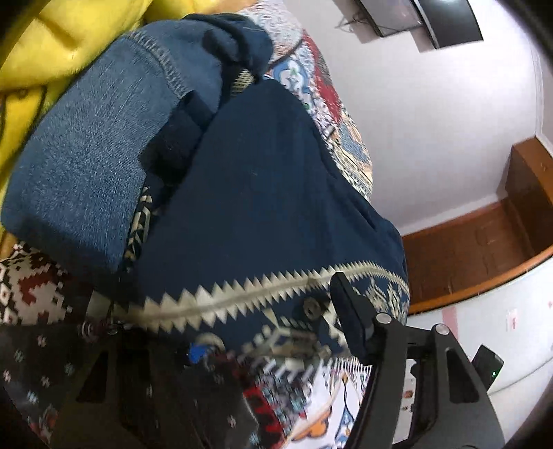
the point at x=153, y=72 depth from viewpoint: 0.09 metres
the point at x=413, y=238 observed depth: 1.91 metres
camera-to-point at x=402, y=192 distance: 1.64 metres
